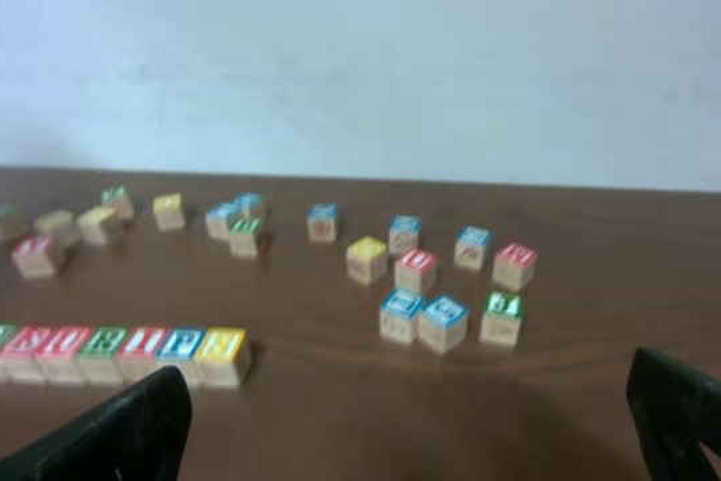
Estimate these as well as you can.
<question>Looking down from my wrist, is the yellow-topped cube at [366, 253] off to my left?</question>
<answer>yes</answer>
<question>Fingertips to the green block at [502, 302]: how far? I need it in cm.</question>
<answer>28.7 cm</answer>
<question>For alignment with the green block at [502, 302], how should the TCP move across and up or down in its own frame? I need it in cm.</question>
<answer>right: 8.8 cm, then down: 13.0 cm</answer>
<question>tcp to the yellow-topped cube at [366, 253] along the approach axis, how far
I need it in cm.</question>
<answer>31.1 cm</answer>
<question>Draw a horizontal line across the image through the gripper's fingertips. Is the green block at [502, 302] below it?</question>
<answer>no</answer>
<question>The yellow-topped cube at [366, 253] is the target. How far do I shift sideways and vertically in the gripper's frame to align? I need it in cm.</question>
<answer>left: 3.2 cm, then down: 11.9 cm</answer>
